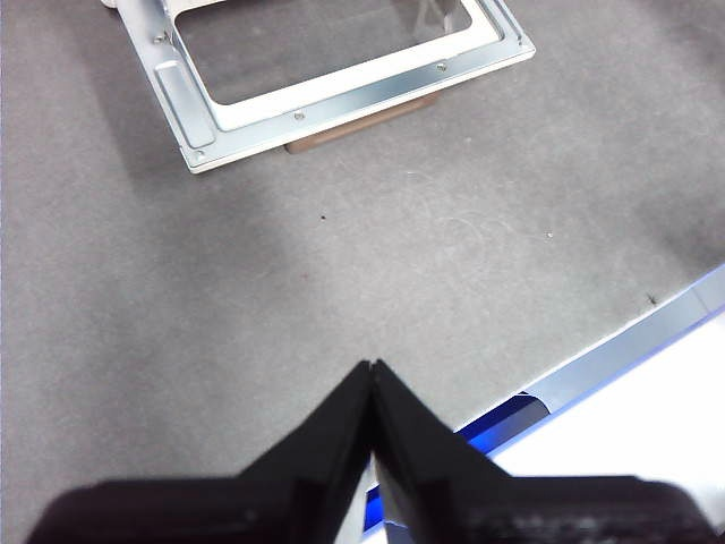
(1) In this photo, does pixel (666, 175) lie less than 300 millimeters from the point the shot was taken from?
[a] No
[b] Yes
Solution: a
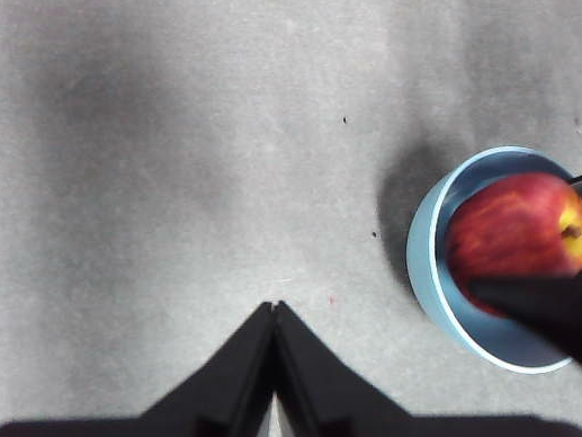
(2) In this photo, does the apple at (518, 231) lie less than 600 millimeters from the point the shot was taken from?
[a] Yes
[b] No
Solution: a
